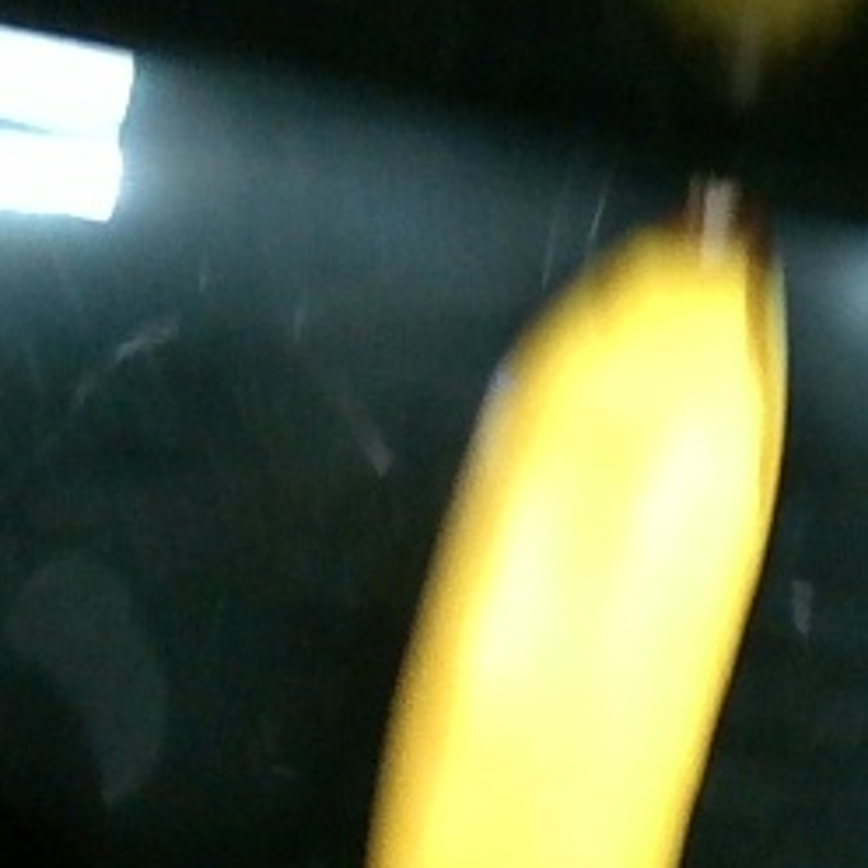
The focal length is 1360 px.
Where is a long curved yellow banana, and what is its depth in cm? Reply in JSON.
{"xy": [558, 799], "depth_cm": 14.8}
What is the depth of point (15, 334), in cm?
18.5
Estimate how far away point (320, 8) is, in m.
0.18
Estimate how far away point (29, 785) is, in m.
0.19
